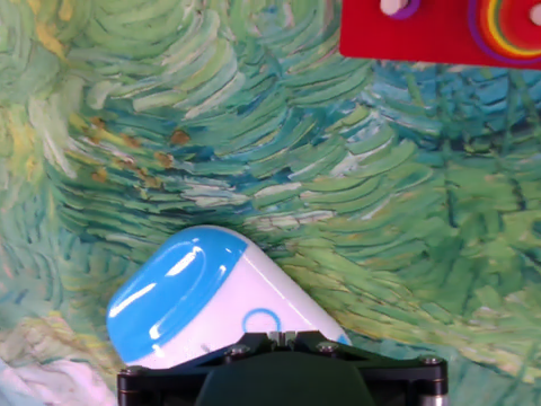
Prompt: How far is the surface at 308,288 from where the picture was taken?
Response: 36.1 centimeters

Prompt: Looking at this photo, what's the depth of the surface at 360,335?
Response: 36.5 centimeters

Prompt: What's the range from the camera to the surface at 250,123?
Response: 32.6 centimeters

Prompt: For this image, determine the depth of the surface at 408,319.
Response: 34.9 centimeters

